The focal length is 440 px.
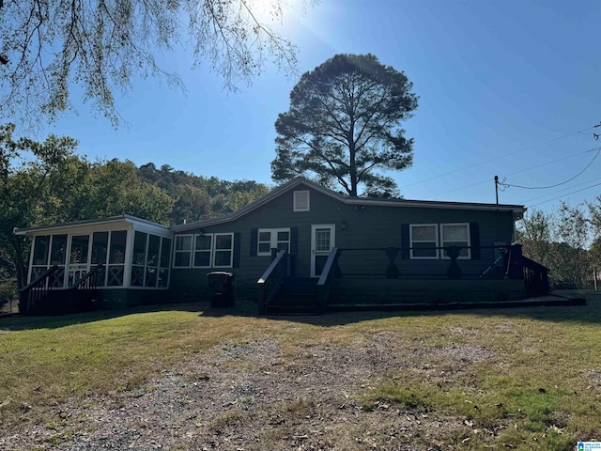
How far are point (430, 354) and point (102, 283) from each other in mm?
13124

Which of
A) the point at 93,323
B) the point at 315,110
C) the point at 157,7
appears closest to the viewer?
the point at 157,7

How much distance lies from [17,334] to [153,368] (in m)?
5.32

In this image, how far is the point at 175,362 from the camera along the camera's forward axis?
6.35 m

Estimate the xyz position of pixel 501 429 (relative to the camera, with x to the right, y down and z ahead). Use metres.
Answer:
(1.64, 1.66, 3.58)

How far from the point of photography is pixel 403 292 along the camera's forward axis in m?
12.1

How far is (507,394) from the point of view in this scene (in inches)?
167

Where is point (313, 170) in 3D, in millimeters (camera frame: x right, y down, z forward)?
(803, -3480, 27797)

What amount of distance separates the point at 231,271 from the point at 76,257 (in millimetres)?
9742

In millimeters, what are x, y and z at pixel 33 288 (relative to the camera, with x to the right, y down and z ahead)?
(-8995, 2134, 14773)

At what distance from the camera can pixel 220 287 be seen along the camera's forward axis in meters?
12.7

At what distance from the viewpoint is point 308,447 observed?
143 inches

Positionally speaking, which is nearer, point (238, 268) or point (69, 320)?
point (69, 320)

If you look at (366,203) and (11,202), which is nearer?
(366,203)

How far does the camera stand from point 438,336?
6945 millimetres

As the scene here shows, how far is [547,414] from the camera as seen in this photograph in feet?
12.2

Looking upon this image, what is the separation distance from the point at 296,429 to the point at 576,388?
2720mm

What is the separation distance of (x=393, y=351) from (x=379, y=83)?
23.5 meters

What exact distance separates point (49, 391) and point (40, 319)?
27.5 ft

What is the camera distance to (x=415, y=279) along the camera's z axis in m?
12.1

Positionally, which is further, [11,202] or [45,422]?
[11,202]

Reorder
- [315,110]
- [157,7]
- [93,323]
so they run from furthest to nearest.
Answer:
[315,110], [93,323], [157,7]

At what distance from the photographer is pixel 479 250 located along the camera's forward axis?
1361cm
